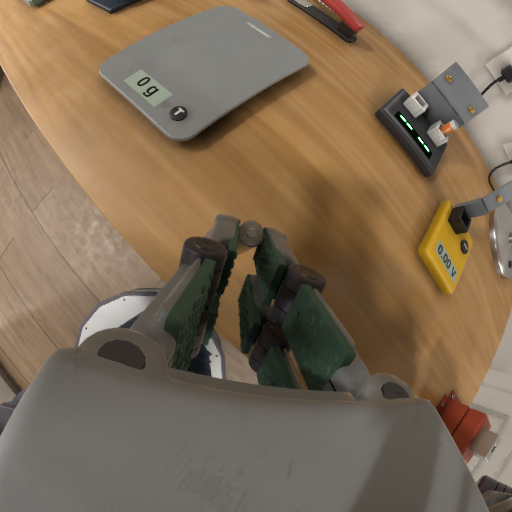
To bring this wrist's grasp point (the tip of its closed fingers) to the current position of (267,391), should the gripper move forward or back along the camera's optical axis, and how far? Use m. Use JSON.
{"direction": "back", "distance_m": 0.086}

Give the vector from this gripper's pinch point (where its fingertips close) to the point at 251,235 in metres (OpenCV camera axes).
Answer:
(0.006, -0.021, -0.002)

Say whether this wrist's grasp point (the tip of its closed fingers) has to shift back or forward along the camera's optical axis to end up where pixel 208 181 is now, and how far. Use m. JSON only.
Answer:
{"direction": "forward", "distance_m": 0.103}

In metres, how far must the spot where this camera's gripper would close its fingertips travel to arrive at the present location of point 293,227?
0.13

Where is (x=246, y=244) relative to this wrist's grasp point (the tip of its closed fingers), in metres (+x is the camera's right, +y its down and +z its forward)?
(0.004, -0.017, -0.001)

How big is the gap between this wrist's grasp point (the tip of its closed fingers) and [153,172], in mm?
158

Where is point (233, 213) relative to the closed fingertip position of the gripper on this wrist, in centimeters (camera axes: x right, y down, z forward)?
(-1.2, -5.1, 10.6)

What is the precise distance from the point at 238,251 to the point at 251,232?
3.0 centimetres

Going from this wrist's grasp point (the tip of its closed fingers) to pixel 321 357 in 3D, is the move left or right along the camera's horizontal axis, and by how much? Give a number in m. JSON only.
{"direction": "right", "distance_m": 0.027}

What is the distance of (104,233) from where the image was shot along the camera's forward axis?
1.01 meters

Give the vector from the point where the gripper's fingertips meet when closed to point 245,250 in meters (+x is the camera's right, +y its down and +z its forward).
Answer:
(0.003, -0.014, 0.016)

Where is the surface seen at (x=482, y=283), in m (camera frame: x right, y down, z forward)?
(0.416, 0.050, 0.326)

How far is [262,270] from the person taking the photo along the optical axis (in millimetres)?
113

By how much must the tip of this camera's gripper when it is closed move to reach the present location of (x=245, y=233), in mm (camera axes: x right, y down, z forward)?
(3, -22, -1)

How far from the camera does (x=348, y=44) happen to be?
29.7cm

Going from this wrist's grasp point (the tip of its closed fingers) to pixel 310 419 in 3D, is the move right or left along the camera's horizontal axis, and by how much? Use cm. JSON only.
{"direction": "right", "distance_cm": 1.7}

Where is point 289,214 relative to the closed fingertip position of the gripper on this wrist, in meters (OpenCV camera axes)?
(0.042, -0.052, 0.118)

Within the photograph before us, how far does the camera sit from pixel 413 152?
0.28 meters
